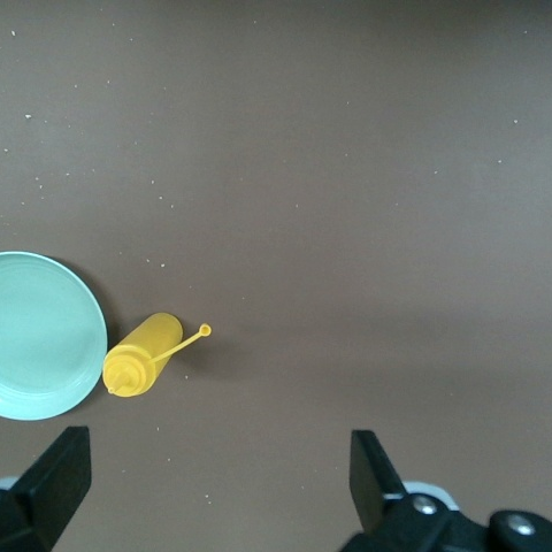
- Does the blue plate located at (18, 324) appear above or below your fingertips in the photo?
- Above
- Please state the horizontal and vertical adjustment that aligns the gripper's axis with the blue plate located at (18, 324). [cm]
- Left 26.4 cm, down 3.7 cm
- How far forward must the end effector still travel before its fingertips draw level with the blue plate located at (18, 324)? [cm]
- 36.0 cm
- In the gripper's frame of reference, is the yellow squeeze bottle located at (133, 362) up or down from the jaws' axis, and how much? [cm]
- Down 3.8 cm
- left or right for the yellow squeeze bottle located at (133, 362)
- Left
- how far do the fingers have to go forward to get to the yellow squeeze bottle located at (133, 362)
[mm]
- 216 mm
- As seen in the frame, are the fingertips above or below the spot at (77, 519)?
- Above
